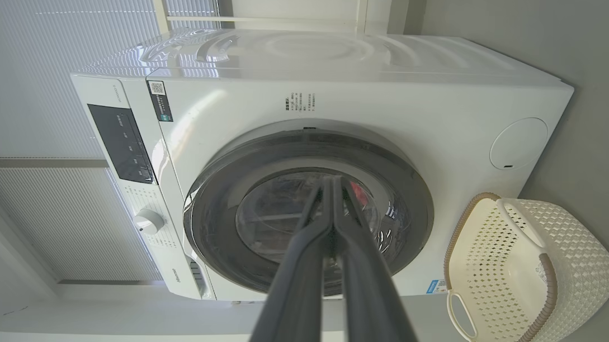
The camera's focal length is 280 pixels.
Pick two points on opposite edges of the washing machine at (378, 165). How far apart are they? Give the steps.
Real size ≈ 73.9 cm
Edge pixels: (109, 165), (534, 165)
Size in pixels = 534 − 109 = 425 px
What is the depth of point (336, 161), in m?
0.395
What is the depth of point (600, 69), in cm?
39.2
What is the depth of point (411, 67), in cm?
44.3
